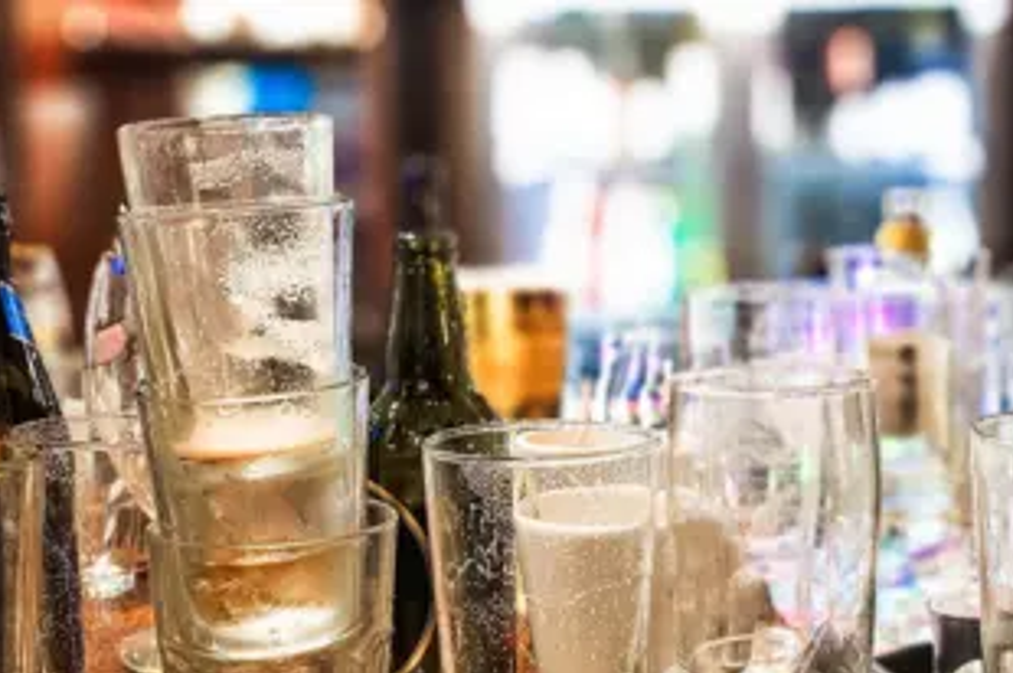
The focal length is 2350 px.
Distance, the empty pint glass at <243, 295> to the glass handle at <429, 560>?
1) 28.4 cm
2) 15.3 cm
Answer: 2)
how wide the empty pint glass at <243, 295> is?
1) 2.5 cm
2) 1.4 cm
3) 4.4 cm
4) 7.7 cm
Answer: 4)
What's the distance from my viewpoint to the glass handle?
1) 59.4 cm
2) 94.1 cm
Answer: 2)
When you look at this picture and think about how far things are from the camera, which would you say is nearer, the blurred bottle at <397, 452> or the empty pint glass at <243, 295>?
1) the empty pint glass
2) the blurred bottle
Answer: 1)
